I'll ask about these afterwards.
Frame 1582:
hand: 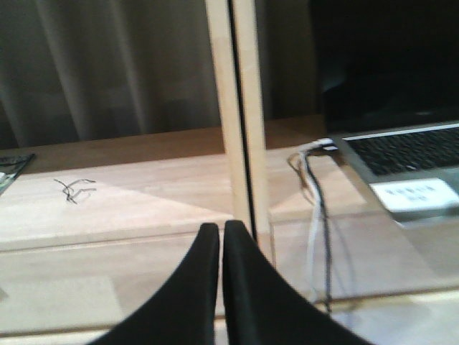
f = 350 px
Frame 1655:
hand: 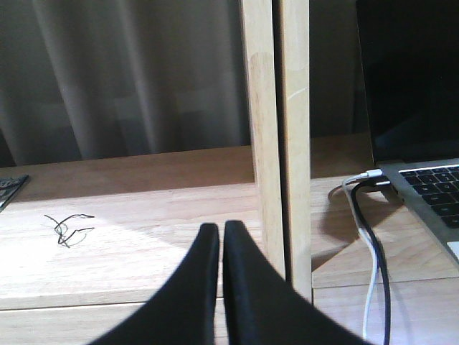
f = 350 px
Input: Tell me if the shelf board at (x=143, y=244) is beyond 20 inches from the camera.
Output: No
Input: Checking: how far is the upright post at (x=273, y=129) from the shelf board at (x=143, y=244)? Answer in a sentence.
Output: It's about 8.3 inches.
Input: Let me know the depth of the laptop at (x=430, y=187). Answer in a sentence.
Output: It's about 15.8 inches away.
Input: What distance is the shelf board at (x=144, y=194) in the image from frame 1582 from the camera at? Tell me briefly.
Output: Approximately 19.1 inches.
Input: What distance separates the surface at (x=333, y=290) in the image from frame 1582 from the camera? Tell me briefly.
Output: Looks like 18.7 inches.
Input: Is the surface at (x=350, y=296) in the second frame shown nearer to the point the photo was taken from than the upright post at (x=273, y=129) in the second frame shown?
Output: No
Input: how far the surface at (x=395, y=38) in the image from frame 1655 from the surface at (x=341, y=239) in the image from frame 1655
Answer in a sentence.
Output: They're about 10.6 inches apart.
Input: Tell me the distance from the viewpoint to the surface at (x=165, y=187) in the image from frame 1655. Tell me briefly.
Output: Estimated at 19.5 inches.
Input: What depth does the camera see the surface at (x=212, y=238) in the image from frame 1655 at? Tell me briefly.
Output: Estimated at 4.0 inches.
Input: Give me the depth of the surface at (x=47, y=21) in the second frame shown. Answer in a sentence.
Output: It's roughly 23.0 inches from the lens.
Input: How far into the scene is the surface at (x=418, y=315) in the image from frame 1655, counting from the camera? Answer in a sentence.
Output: I'd say 13.5 inches.
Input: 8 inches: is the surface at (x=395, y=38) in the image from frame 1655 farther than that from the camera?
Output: Yes
